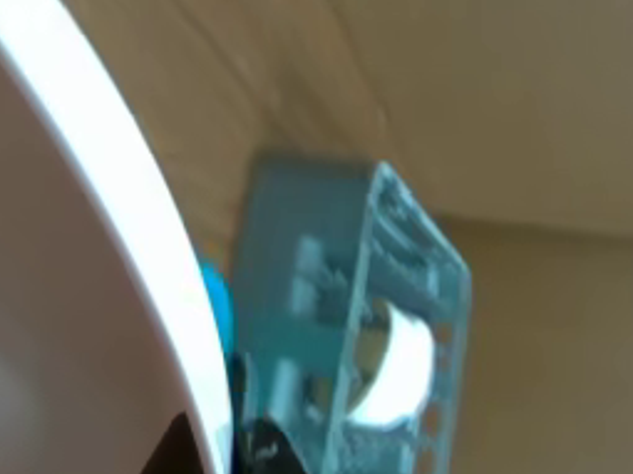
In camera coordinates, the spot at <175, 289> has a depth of 7.9 cm.
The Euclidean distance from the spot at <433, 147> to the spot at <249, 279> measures 51.9 cm.
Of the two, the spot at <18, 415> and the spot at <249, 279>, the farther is the spot at <249, 279>.
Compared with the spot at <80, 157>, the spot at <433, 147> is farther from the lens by 102.5 cm.
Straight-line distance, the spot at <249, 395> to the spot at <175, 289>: 55.4 cm.
